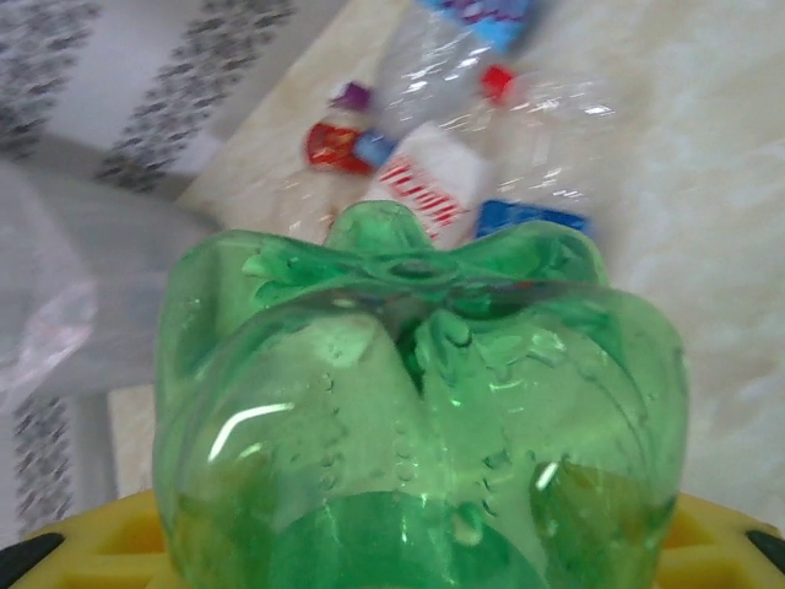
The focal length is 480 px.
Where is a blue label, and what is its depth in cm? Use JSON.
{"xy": [499, 215], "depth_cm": 26.8}
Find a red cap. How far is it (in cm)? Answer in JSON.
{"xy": [497, 80], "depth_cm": 31.2}
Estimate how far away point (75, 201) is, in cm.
42.2
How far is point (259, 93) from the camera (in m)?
0.525
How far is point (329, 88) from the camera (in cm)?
46.2
